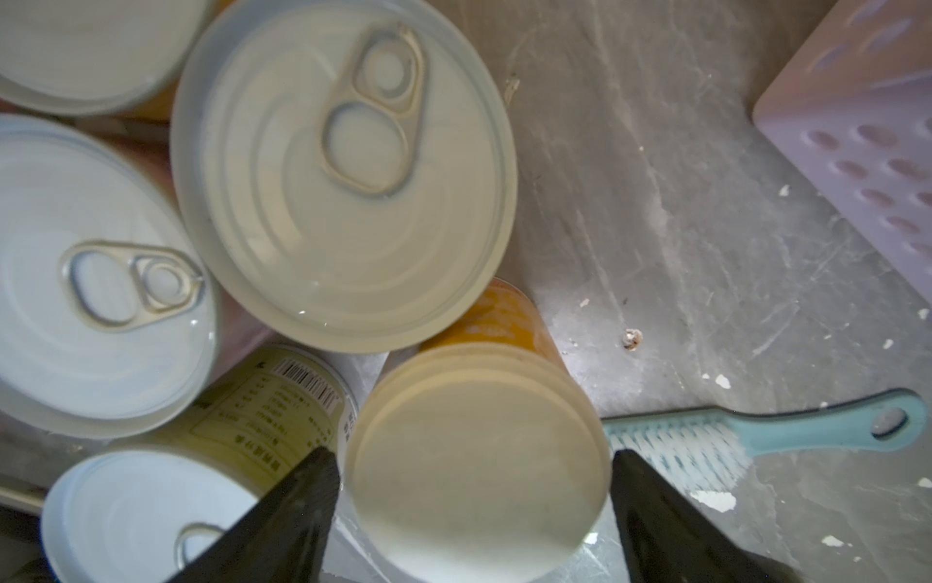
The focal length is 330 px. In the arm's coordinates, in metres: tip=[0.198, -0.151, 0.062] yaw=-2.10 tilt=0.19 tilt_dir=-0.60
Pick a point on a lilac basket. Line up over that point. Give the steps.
Lilac basket: pixel (842, 110)
Going straight down, the gripper lands at: (468, 466)
Gap right in the picture: about 0.108 m
Gap up in the picture: about 0.093 m
Picture right, in the arm's axes = (cos(yaw), sin(yaw)) = (cos(-2.10), sin(-2.10)) = (-0.505, -0.863)
Picture up, in the arm's axes = (-sin(yaw), cos(yaw)) = (0.863, -0.505)
Move = gap right * picture right + gap up * picture up = 0.108 * (-0.505, -0.863) + 0.093 * (0.863, -0.505) = (0.026, -0.140) m
Target = tip + move = (0.198, -0.151) + (0.026, -0.140) = (0.224, -0.291) m
Distance to move = sqrt(0.026^2 + (-0.140)^2) = 0.142 m
Already lined up (within 0.02 m)? 0.142 >= 0.02, so no
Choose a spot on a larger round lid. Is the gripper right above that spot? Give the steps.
Larger round lid: pixel (357, 258)
Going straight down, the gripper lands at: (468, 466)
Gap right in the picture: about -0.026 m
Gap up in the picture: about 0.059 m
Picture right, in the arm's axes = (cos(yaw), sin(yaw)) = (cos(-2.10), sin(-2.10)) = (-0.505, -0.863)
Picture up, in the arm's axes = (-sin(yaw), cos(yaw)) = (0.863, -0.505)
Move = gap right * picture right + gap up * picture up = -0.026 * (-0.505, -0.863) + 0.059 * (0.863, -0.505) = (0.064, -0.007) m
Target = tip + move = (0.198, -0.151) + (0.064, -0.007) = (0.262, -0.158) m
Distance to move = sqrt(0.064^2 + (-0.007)^2) = 0.064 m
Lined up (within 0.02 m)? 0.064 >= 0.02, so no
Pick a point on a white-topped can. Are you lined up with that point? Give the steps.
White-topped can: pixel (89, 55)
Going straight down, the gripper lands at: (468, 466)
Gap right in the picture: about -0.079 m
Gap up in the picture: about 0.099 m
Picture right, in the arm's axes = (cos(yaw), sin(yaw)) = (cos(-2.10), sin(-2.10)) = (-0.505, -0.863)
Picture up, in the arm's axes = (-sin(yaw), cos(yaw)) = (0.863, -0.505)
Move = gap right * picture right + gap up * picture up = -0.079 * (-0.505, -0.863) + 0.099 * (0.863, -0.505) = (0.125, 0.018) m
Target = tip + move = (0.198, -0.151) + (0.125, 0.018) = (0.323, -0.133) m
Distance to move = sqrt(0.125^2 + 0.018^2) = 0.126 m
Lined up (within 0.02 m)? 0.126 >= 0.02, so no
